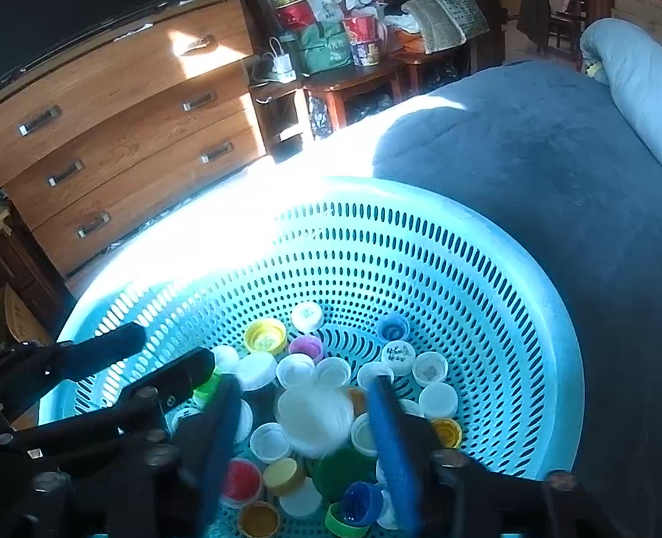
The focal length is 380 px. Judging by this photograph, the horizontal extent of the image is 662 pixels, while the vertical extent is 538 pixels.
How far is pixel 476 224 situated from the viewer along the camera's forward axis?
0.875ft

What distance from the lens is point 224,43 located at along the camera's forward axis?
840 millimetres

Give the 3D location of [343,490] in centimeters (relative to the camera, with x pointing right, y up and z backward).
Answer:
(1.1, -14.2, -21.5)

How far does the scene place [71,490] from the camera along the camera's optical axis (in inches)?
2.19

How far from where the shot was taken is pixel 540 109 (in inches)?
26.43

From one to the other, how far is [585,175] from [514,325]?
42.8cm

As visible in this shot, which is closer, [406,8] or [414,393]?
[414,393]

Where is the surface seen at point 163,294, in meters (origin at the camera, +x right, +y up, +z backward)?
(-0.142, -0.021, -0.302)

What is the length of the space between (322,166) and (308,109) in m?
0.825

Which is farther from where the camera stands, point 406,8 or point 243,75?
point 406,8

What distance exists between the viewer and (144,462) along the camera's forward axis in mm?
67

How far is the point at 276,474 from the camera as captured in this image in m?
0.228

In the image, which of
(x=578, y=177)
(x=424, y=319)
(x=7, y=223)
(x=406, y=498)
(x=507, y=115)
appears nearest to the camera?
(x=406, y=498)

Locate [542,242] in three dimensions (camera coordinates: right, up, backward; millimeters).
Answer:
(252, 34, -402)

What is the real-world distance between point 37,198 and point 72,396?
83.4cm

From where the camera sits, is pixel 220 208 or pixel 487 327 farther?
pixel 220 208

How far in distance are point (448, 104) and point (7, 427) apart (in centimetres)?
80.1

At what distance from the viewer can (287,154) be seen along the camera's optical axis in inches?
52.08

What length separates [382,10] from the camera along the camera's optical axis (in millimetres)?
1281

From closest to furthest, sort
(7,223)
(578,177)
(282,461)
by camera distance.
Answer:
(282,461), (578,177), (7,223)

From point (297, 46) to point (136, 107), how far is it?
652 mm

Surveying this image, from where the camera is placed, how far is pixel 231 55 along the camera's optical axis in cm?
87.6

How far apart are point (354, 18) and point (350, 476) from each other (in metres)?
1.439
